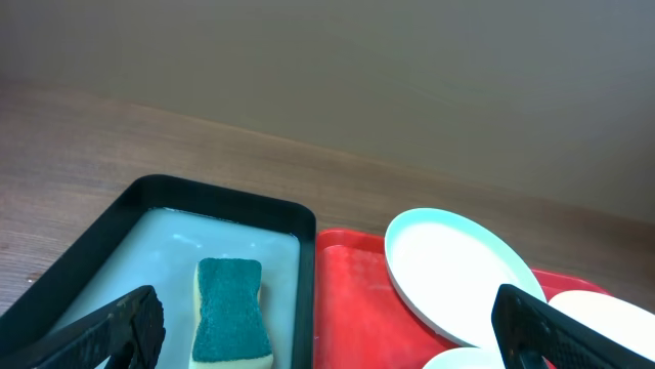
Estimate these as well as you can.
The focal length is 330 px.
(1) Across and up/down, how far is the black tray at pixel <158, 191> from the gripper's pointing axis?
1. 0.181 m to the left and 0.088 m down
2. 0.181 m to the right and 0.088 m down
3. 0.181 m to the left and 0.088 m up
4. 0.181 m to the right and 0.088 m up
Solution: 1
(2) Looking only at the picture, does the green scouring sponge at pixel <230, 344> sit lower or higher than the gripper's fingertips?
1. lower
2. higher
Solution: 1
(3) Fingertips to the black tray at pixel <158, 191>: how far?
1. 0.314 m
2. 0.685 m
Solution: 1
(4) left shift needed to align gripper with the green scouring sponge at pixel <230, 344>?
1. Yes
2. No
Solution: 1
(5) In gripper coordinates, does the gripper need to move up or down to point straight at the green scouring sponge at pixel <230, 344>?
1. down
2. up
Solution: 1
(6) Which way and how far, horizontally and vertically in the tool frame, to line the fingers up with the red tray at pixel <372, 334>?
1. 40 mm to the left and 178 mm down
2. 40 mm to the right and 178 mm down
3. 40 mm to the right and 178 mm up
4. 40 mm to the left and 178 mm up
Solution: 2
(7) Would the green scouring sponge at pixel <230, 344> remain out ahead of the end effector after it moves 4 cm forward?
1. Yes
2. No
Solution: 1
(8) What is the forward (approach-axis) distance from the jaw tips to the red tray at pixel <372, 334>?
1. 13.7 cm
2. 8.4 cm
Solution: 1
